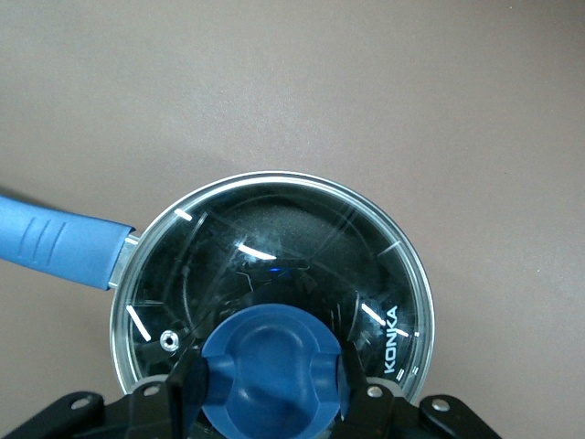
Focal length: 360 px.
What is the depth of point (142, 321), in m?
0.191
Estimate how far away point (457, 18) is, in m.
0.268
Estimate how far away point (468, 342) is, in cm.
28.4
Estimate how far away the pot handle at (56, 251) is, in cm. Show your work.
True size ≈ 3.4 cm
Endpoints: (51, 273), (66, 212)
Apparent size = √((66 − 51)² + (273 − 212)²) = 63 px
Depth = focal length × true size / apparent size = 360 × 3.4 / 63 = 19.4 cm
